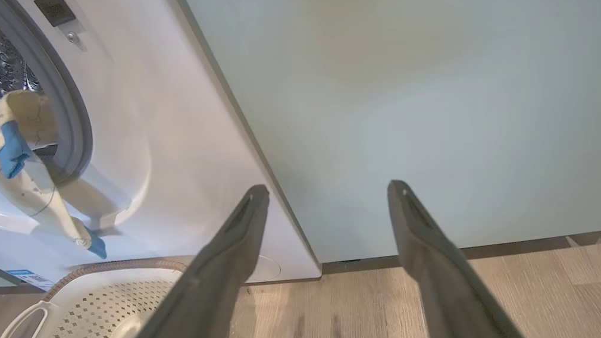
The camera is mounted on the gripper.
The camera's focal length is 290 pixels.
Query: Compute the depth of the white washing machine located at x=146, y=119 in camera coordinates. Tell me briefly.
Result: From the lens, the white washing machine located at x=146, y=119 is about 278 mm away.
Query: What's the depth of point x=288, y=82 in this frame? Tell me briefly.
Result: The camera is separated from point x=288, y=82 by 237 mm.
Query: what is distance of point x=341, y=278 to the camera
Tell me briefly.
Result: Along the camera's viewing axis, point x=341, y=278 is 515 mm out.
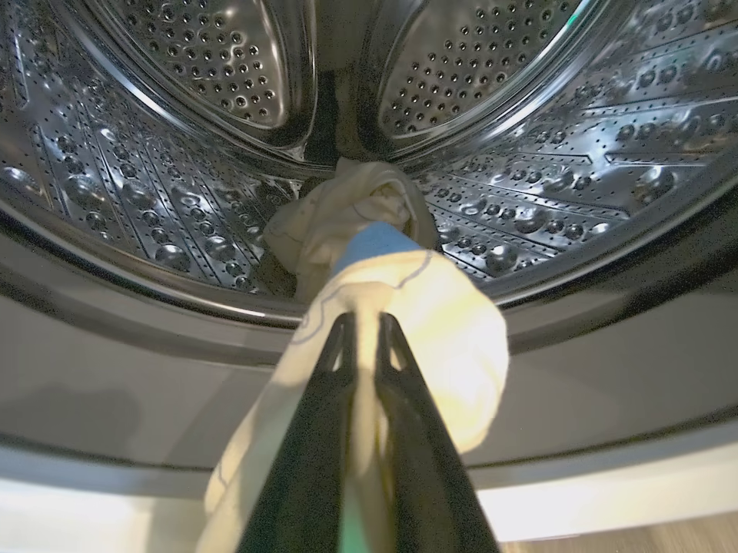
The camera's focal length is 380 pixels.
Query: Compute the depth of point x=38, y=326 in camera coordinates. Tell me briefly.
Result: From the lens, point x=38, y=326 is about 138 mm away.
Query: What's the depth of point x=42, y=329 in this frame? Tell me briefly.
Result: The camera is separated from point x=42, y=329 by 139 mm.
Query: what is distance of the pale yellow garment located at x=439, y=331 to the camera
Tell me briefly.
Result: Along the camera's viewing axis, the pale yellow garment located at x=439, y=331 is 97 mm out.
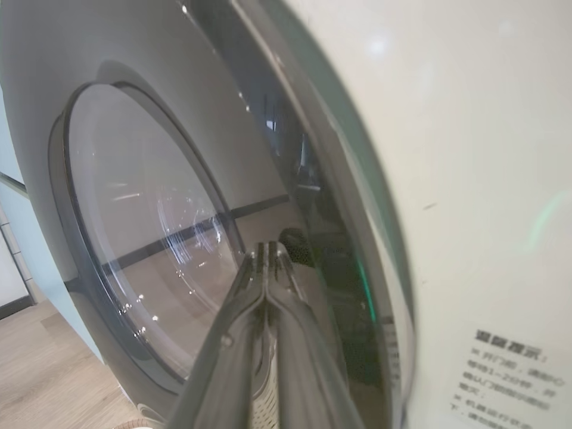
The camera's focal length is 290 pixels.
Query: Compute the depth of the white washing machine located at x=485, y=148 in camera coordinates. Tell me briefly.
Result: From the lens, the white washing machine located at x=485, y=148 is about 85 mm away.
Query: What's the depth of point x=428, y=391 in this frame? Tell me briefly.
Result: The camera is separated from point x=428, y=391 by 128 mm.
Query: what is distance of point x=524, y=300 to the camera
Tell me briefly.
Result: Along the camera's viewing axis, point x=524, y=300 is 94 mm out.
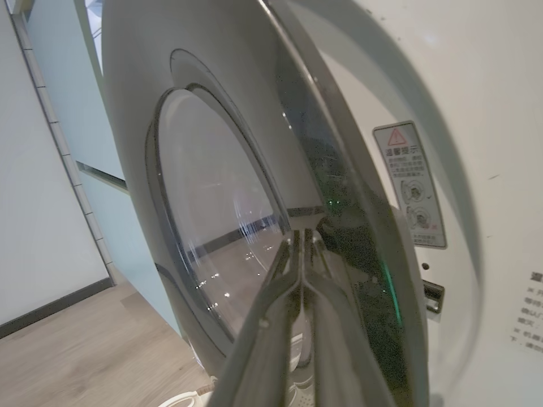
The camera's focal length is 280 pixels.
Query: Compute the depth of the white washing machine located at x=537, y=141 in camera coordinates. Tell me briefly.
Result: From the lens, the white washing machine located at x=537, y=141 is about 101 mm away.
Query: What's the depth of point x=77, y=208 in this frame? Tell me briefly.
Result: The camera is separated from point x=77, y=208 by 1118 mm.
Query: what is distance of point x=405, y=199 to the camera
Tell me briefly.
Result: Along the camera's viewing axis, point x=405, y=199 is 168 mm out.
